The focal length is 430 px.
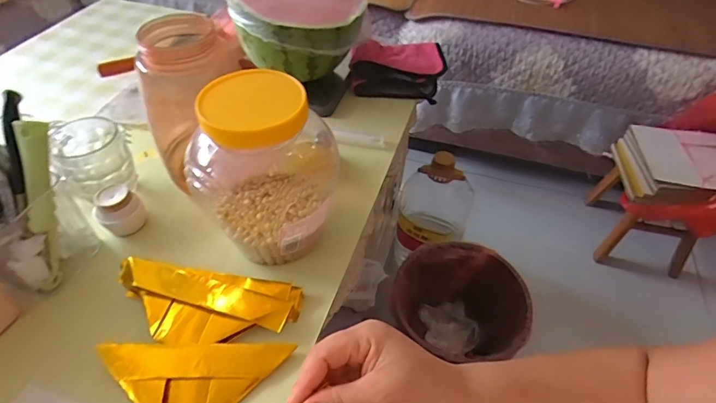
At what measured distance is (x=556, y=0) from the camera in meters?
1.140

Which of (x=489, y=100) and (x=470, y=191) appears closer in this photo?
(x=470, y=191)

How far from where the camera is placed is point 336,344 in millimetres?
311

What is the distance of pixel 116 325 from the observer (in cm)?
42.9

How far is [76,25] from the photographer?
878mm

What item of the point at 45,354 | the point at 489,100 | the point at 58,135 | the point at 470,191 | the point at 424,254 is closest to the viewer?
the point at 45,354

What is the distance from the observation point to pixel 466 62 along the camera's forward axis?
104.1 cm

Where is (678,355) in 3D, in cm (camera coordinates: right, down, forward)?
(25.1, 12.1, 33.5)

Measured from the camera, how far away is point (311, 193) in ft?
1.642

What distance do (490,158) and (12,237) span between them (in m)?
1.139

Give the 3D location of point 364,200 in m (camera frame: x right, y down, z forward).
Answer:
(0.008, -0.001, 0.575)

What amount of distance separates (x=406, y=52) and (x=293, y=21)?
25.0 centimetres

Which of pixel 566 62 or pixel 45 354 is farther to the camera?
pixel 566 62

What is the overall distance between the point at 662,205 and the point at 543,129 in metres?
0.354

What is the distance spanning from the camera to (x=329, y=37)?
599mm

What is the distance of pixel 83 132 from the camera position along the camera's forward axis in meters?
0.530

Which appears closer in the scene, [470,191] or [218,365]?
[218,365]

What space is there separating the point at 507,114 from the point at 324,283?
85.2 cm

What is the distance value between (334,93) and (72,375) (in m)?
0.512

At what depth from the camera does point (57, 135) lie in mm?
516

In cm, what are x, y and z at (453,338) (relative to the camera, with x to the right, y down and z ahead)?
(17.9, 25.8, 80.1)

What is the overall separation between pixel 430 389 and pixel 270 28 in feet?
1.605

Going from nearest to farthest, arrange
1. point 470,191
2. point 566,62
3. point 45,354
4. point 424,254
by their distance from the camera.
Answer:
point 45,354
point 424,254
point 470,191
point 566,62
